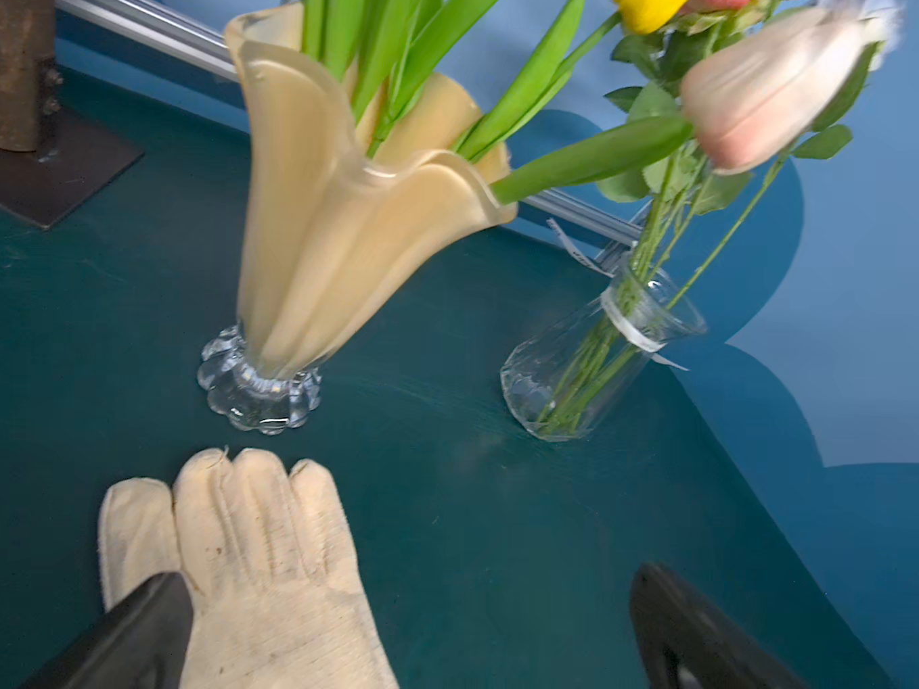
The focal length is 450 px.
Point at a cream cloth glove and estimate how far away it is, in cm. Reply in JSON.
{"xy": [252, 529], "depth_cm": 26.1}
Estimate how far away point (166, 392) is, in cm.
29.4
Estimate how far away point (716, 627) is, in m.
0.076
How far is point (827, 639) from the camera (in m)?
0.501
